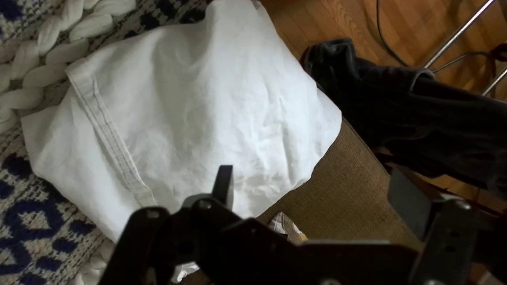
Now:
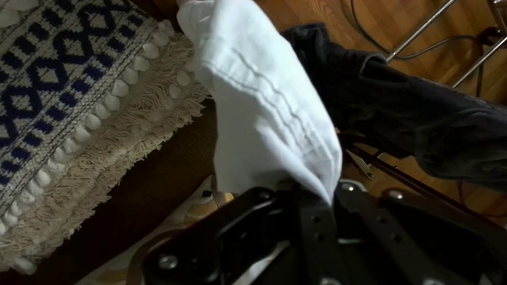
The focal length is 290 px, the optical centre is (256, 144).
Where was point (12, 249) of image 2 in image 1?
out of view
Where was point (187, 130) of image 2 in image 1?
hidden
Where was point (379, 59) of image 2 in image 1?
[428, 76]
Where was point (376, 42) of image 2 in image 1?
[399, 57]
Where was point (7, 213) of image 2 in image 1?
out of view
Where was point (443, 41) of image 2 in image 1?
[460, 57]
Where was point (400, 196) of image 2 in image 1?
on the gripper
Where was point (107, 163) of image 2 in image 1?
hidden
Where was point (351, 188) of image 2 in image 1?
on the gripper
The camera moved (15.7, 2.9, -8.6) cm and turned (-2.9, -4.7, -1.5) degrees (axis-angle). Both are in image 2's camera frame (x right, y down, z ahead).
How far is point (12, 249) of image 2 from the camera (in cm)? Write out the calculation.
In image 1: out of view, so can't triangulate
Depth by eye ≈ 40.7 cm
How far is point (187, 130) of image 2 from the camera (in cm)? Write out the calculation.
In image 1: hidden, so can't triangulate
Depth by eye ≈ 49.8 cm
